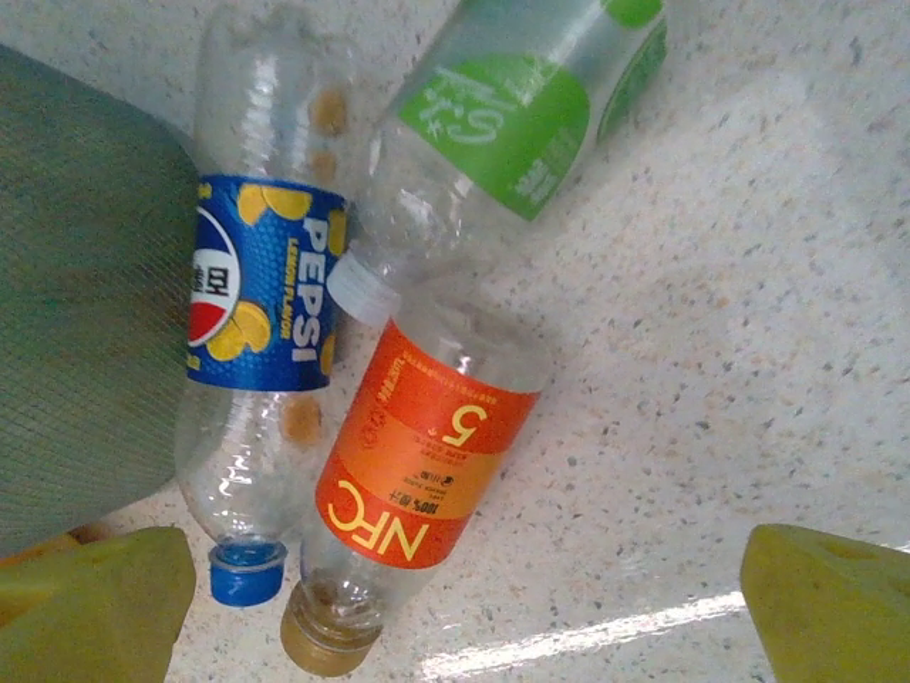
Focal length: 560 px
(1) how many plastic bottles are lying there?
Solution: three bottles
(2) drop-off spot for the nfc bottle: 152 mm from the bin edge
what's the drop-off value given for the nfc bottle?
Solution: 152 mm
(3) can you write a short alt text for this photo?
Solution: empty plastic drink bottles lying on a speckled floor, seen from between yellow gripper fingers.
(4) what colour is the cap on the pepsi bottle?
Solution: the cap on the pepsi bottle is blue.
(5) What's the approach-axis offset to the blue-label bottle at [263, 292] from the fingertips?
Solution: 0.12 m
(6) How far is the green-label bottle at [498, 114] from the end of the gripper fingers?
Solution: 0.13 m
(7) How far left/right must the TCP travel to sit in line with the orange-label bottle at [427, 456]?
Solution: left: 0.01 m
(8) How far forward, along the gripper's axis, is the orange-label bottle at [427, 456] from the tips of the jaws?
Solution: 0.07 m
